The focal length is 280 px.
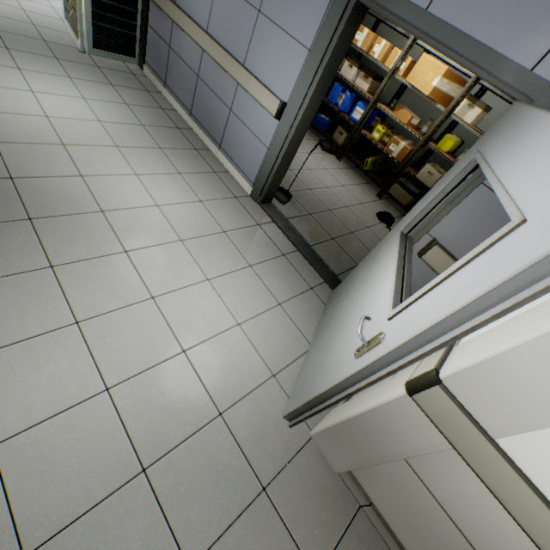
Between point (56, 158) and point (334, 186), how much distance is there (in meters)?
3.93

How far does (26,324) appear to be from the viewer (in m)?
1.69

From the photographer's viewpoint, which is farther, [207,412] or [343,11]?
[343,11]

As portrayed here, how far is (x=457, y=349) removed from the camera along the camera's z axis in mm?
1335

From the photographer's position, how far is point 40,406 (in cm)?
148

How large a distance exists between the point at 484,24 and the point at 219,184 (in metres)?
2.70

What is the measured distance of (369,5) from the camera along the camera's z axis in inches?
82.5

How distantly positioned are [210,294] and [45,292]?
1.13 metres

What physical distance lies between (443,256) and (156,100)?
177 inches

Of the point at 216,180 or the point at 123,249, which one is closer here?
the point at 123,249

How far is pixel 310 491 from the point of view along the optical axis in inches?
69.2

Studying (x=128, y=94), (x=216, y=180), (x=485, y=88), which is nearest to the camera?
(x=216, y=180)

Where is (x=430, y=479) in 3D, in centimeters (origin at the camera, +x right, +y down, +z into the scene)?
(80, 105, 142)

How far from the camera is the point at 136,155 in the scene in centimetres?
315

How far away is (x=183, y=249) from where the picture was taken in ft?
8.43

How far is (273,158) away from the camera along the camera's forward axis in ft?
10.3

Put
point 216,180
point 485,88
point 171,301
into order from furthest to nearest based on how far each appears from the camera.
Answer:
point 485,88
point 216,180
point 171,301

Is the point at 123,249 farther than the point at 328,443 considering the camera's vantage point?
Yes

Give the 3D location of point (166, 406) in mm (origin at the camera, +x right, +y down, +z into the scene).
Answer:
(-681, 821, 1724)

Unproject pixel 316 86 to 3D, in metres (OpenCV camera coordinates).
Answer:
(0.39, -1.77, 2.58)

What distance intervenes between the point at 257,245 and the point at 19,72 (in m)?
3.45

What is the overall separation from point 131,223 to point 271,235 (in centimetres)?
148

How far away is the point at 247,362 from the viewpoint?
2.13 m
